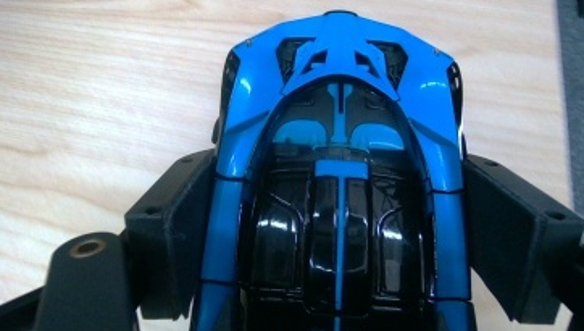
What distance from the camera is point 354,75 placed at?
0.284 feet

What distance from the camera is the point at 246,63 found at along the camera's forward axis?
8.8cm

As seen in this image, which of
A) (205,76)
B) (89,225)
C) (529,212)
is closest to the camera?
(529,212)

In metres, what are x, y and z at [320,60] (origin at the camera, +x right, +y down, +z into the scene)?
(0.007, -0.027, 0.089)

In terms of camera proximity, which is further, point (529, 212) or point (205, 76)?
point (205, 76)

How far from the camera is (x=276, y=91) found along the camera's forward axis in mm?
87

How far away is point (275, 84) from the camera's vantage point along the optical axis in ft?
0.286

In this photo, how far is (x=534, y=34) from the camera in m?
0.176

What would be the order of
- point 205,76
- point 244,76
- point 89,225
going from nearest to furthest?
point 244,76
point 89,225
point 205,76

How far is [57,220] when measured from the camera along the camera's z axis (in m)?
0.144

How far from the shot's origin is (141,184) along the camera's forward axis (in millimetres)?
149

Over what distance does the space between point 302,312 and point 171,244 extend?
0.031 m

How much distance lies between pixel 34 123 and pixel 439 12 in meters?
0.205

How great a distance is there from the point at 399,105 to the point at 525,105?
0.115 meters

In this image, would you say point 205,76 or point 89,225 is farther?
point 205,76

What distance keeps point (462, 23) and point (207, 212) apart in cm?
16.9

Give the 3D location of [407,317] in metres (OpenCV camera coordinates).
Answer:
(0.024, 0.032, 0.074)

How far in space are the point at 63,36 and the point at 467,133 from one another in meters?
0.202

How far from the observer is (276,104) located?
86mm

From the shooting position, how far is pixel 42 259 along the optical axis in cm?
13.9

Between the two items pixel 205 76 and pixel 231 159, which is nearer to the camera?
pixel 231 159

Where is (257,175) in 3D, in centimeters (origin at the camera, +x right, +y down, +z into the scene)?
(-0.8, 0.2, 8.3)

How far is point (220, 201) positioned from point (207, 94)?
0.096m
